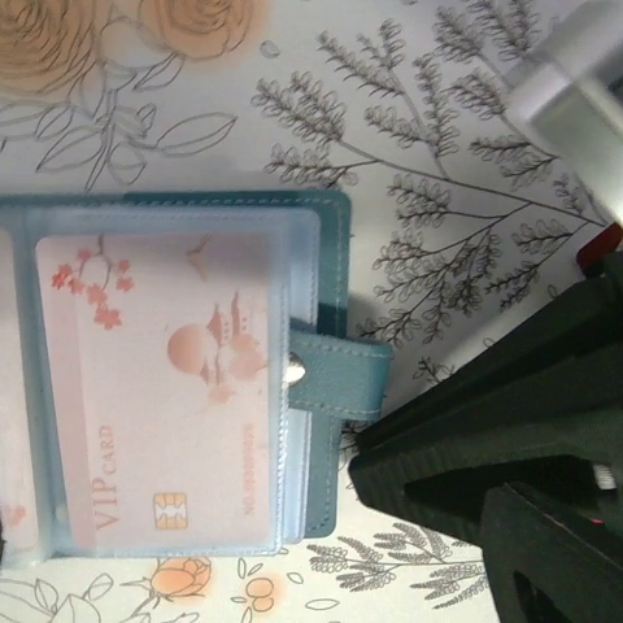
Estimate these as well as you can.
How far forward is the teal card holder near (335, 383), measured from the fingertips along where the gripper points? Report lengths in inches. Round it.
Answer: 2in
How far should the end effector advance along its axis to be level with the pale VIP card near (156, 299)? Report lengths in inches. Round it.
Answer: 2in
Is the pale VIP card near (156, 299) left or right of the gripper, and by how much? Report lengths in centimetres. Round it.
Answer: Left 2cm
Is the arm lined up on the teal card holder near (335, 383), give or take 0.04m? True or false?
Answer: True
